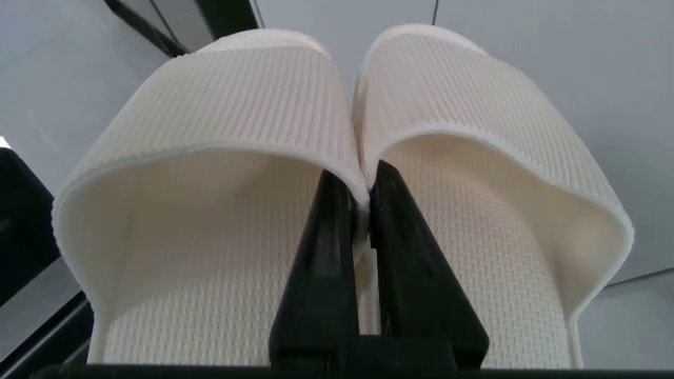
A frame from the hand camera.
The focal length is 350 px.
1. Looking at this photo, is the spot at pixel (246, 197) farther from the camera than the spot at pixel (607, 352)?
No.
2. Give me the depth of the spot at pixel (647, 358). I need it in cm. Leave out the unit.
57.0
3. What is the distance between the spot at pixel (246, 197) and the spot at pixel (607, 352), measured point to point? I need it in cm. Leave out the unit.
72.9
